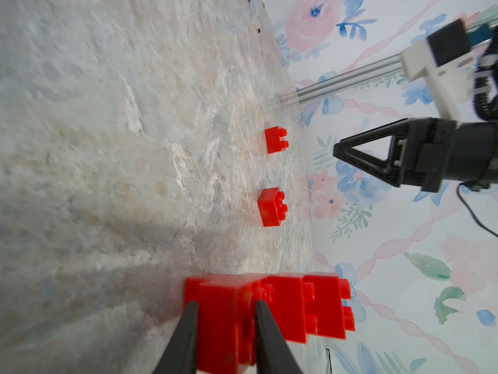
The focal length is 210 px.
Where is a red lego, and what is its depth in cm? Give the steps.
Position in the image: (275, 133)
Edge pixels: (275, 127), (279, 151)
Span in the image = √((279 − 275)² + (151 − 127)²) = 24 px
Actual span ≈ 3.1 cm
Distance = focal length × actual span ÷ span in the image = 210 × 3.1 ÷ 24 = 27.1 cm
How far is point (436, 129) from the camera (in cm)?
19.7
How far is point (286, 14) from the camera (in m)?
0.449
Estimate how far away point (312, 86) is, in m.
0.677
